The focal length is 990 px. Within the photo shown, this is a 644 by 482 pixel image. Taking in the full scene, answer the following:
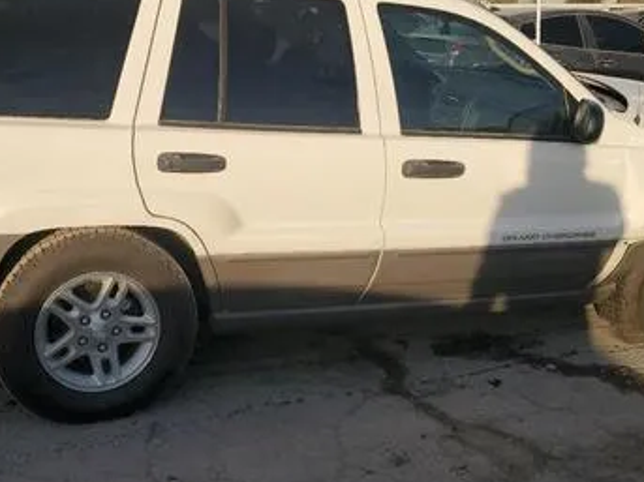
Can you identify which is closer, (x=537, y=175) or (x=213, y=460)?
(x=213, y=460)

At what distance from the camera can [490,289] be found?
4.65 meters

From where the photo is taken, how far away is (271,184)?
158 inches

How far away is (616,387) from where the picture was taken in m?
4.67

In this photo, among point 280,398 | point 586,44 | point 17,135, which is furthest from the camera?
point 586,44

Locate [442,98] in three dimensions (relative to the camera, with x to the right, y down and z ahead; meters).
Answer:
(0.52, -0.63, 4.44)

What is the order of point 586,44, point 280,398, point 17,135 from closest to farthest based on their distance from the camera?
point 17,135
point 280,398
point 586,44

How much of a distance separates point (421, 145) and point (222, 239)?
3.12ft

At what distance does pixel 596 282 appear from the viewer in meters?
4.92

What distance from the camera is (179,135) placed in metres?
3.88

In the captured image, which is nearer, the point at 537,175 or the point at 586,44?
the point at 537,175

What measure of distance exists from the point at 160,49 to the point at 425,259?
4.81 ft

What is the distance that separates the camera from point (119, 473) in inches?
143

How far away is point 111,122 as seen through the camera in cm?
380

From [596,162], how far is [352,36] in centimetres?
132

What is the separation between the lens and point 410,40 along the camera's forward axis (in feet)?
14.4

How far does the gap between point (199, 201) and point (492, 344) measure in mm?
1969

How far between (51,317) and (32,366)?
0.21 meters

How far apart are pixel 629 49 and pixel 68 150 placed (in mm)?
11821

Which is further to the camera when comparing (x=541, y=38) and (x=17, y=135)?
(x=541, y=38)

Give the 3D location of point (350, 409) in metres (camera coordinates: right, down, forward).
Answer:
(0.12, 0.73, 4.31)

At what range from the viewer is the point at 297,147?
4046mm

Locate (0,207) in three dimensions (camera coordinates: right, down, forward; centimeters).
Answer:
(-121, -13, 366)
